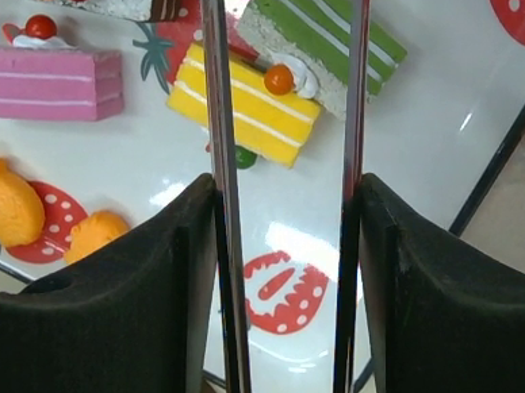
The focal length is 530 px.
[request] Does the tray near column 452, row 114 lie left or right of the jaws?
[reply] Looks like right.
[request] Is the fingertip distance to the yellow cake near column 272, row 123 shorter than 20 centimetres? Answer yes or no.
[reply] yes
[request] Can you tell me the distance from the gripper's fingers to the green cake near column 299, row 18, in centimetres?
[reply] Approximately 8.9 centimetres.
[request] fingertips to the tray near column 452, row 114, forward component along the approach axis only, in centimetres?
[reply] About 8.0 centimetres, forward only.
